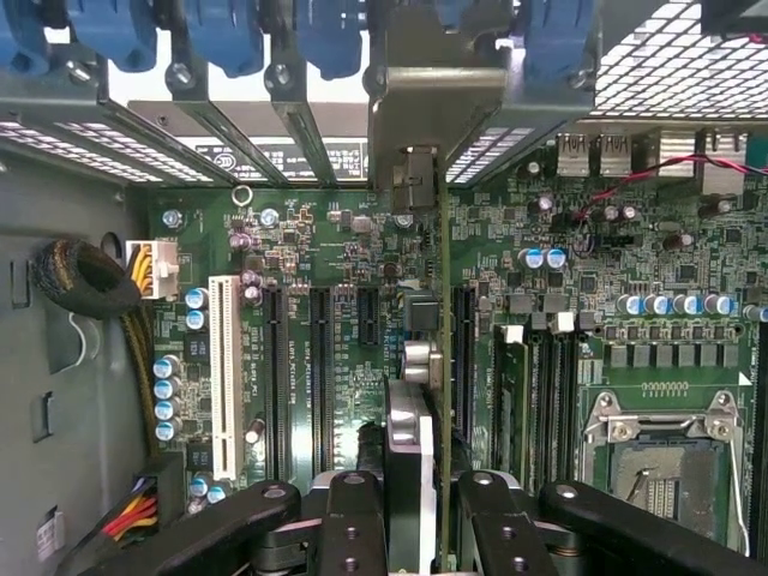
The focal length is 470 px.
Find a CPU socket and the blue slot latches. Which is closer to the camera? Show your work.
CPU socket: pixel (660, 463), depth: about 21.5 cm
Blue slot latches: pixel (228, 31), depth: about 8.3 cm
Comparison: 8.3 < 21.5
Answer: blue slot latches
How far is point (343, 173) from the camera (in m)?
0.182
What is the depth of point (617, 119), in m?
0.171
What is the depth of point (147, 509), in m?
0.183
